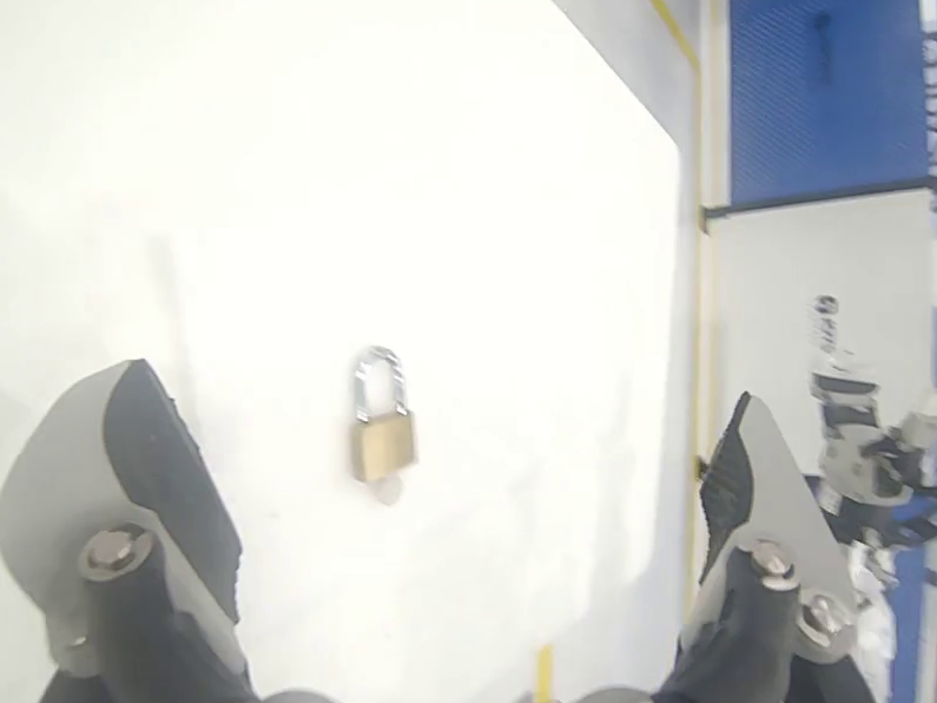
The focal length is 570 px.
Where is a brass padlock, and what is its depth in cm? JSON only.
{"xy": [381, 441], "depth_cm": 34.1}
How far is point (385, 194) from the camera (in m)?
0.34
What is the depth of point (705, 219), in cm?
307.1
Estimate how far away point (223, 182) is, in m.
0.26
